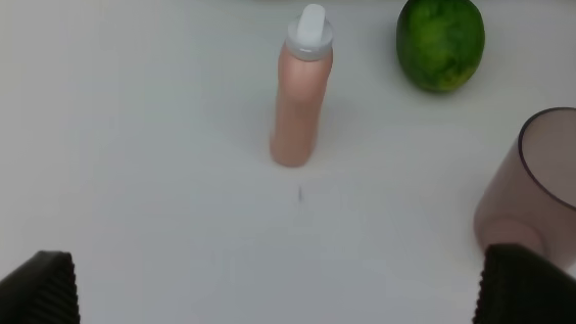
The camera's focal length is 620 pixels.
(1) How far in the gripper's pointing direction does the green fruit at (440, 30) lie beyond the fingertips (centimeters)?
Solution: 33.0 centimeters or so.
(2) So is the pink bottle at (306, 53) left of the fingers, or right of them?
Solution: I'd say right.
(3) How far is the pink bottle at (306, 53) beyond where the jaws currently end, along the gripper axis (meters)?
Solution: Approximately 0.234 meters.
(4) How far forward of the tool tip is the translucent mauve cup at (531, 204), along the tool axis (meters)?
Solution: 0.183 meters in the pointing direction.
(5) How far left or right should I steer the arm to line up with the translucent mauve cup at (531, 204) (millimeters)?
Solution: Around 141 millimeters right.
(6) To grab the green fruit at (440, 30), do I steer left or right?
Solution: Should be right.
